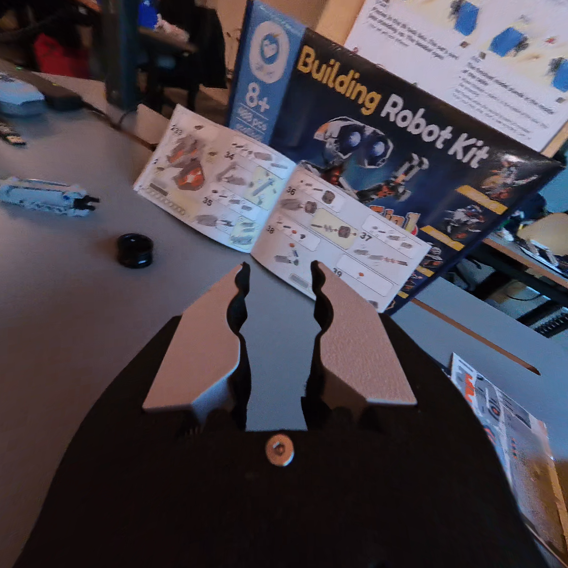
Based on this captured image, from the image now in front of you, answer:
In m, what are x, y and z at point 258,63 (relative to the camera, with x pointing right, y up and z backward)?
(-0.026, 0.231, -0.249)

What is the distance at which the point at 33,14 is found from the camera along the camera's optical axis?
6.026 feet

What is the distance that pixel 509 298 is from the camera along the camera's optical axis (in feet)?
7.32

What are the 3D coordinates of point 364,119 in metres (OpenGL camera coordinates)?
(0.080, 0.163, -0.236)

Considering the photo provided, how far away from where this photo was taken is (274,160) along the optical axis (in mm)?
273

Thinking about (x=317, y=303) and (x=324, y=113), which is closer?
(x=317, y=303)

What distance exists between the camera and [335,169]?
0.27 metres

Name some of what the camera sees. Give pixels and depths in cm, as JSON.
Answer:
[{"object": "printed sheet", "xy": [507, 430], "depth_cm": 27.8}, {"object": "open instruction booklet", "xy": [277, 215], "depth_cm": 29.6}, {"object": "dark building kit box", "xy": [399, 138], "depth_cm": 23.3}, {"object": "assembly", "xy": [46, 196], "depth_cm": 23.0}]

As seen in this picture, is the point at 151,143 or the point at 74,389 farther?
the point at 151,143

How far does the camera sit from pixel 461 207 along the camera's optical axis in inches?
9.50

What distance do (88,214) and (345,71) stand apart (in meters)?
0.30

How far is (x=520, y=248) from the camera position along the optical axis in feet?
4.96

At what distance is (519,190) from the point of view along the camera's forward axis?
0.22 meters

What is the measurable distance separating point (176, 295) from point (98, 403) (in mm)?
178

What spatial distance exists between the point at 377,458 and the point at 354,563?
0.053 feet

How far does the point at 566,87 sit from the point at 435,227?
23.6 centimetres

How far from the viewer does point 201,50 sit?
2194 millimetres

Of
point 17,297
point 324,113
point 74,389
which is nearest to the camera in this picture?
point 74,389
